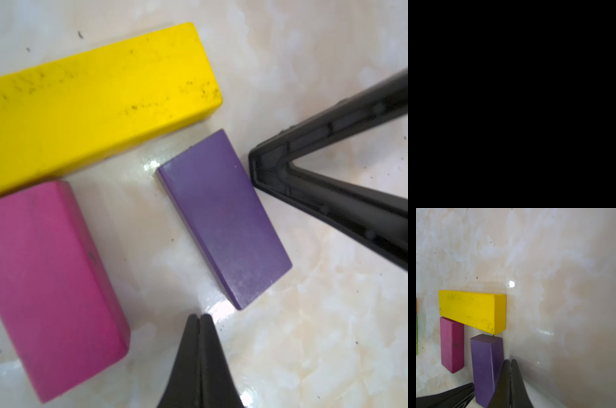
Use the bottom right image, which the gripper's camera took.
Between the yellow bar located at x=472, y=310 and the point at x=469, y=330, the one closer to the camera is the yellow bar located at x=472, y=310.
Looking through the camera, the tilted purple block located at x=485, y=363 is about 96 mm away.
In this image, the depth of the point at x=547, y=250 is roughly 76 mm.
